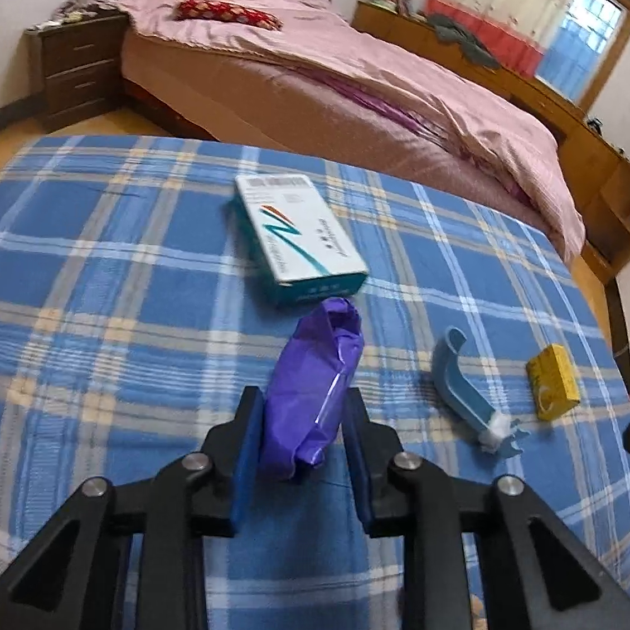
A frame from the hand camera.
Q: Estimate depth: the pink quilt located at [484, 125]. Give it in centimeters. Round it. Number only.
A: 66
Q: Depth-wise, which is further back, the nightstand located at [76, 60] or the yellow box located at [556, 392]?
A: nightstand
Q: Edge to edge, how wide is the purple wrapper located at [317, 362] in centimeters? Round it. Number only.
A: 3
